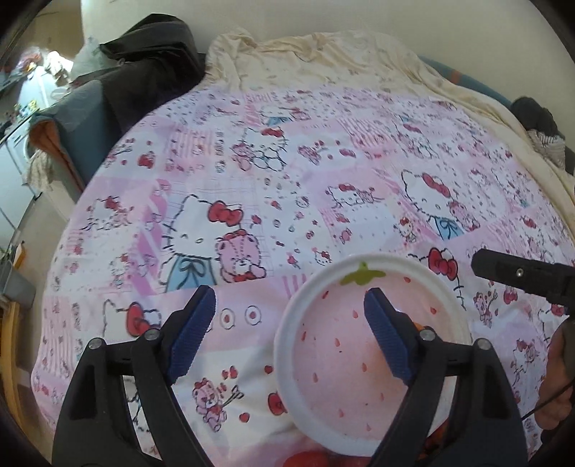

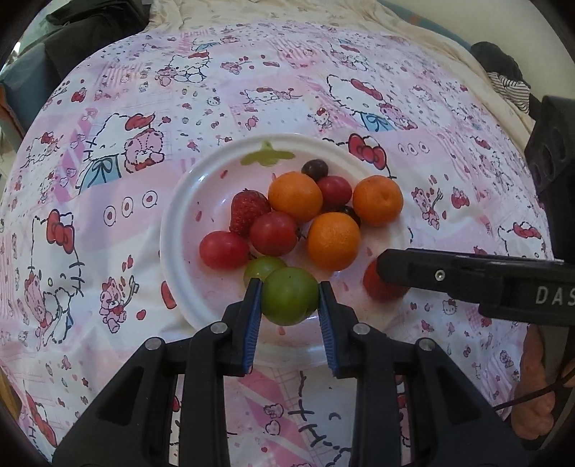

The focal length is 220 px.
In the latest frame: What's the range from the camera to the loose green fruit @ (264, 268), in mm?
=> 143
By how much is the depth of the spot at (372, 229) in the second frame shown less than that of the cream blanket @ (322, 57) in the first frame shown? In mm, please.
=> 699
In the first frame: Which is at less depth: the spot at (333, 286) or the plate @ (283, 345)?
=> plate @ (283, 345)
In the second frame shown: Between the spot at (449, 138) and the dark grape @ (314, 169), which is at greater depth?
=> spot at (449, 138)
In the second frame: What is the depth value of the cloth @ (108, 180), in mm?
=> 150
